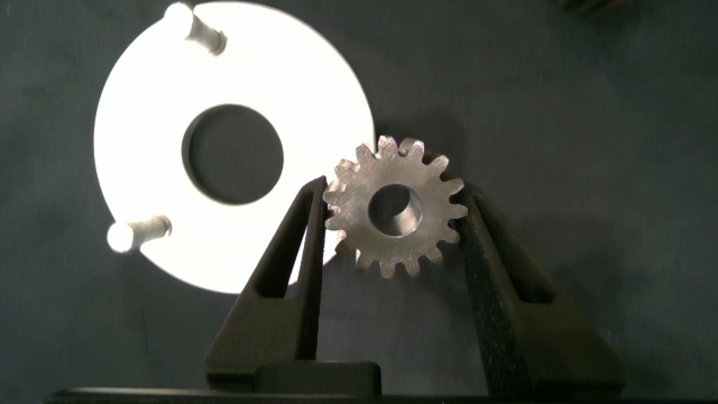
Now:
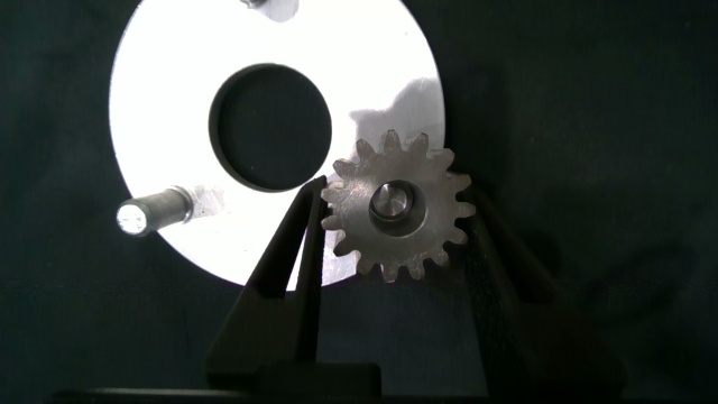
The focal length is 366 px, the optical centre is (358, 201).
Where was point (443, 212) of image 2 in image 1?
moved
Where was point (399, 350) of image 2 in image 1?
[349, 343]
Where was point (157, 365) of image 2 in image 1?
[134, 367]
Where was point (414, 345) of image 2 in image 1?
[361, 337]
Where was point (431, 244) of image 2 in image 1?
moved
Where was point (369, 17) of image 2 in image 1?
[312, 67]
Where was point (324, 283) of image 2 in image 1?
hidden
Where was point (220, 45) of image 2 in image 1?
[190, 89]
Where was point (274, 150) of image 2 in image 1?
[237, 175]
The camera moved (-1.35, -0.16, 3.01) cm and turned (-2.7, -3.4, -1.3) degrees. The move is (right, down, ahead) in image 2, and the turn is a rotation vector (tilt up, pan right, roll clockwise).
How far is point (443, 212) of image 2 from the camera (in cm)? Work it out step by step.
In image 1: it moved, so can't triangulate
Depth by eye ≈ 10.3 cm
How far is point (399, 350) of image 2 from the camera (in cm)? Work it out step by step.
In image 1: (349, 343)
Lens distortion: small
Corrected for the turn = (349, 343) rotated by (2.7, 3.4, 1.3) degrees = (368, 324)
Shift in x = 368 − 399 = -31 px
Pixels from centre = 368 − 358 = 10 px
Depth = (focal length × move right − pixels from centre × move ahead) / shift = (366 × (-1.35) − 10 × 3.01) / (-31) = (-494.1 − 30.1) / (-31) = -524.2 / (-31) = 16.9 cm
